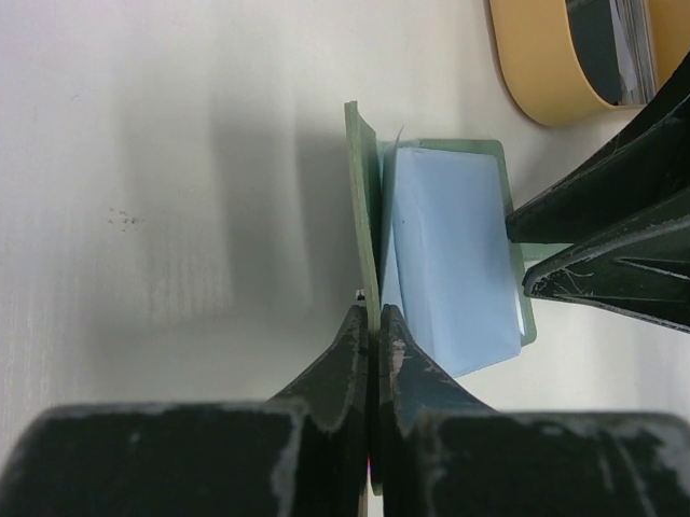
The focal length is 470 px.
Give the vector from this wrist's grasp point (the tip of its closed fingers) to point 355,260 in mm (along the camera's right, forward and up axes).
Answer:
(-6, 33, 18)

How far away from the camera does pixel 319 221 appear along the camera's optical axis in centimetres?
17.4

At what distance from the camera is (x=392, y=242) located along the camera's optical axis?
0.17 m

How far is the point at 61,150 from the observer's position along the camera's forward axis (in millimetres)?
131

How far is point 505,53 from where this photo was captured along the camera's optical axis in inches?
8.87

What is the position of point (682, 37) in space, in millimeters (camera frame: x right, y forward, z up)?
(238, 306, 156)

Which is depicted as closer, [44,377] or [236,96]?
[44,377]

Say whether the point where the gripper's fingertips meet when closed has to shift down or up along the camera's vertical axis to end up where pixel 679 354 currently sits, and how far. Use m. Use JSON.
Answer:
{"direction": "down", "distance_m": 0.060}

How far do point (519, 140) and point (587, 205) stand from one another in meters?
0.06

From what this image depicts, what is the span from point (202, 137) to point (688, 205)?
0.549ft

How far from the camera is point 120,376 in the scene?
5.37 inches

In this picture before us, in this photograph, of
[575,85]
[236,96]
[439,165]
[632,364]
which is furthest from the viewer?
[632,364]

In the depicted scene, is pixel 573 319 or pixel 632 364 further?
pixel 632 364

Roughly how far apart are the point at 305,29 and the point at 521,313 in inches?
6.00

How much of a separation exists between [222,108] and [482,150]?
127mm

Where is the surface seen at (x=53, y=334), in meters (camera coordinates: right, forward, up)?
(-0.076, 0.128, -0.020)

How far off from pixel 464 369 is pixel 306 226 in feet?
0.28

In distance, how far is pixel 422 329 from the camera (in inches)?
7.04

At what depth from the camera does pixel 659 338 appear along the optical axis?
0.33m

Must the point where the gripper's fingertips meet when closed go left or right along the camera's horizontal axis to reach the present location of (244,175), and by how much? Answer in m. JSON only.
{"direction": "left", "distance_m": 0.044}

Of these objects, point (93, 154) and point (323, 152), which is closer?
point (93, 154)

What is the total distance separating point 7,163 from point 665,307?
232 millimetres

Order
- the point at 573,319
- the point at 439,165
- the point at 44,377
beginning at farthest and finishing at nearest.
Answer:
the point at 573,319 → the point at 439,165 → the point at 44,377

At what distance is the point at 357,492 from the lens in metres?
0.06

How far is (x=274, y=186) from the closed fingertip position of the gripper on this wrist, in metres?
0.06

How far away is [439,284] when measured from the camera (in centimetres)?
18.4

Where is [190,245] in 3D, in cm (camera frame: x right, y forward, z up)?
(-4.7, 14.8, 0.4)
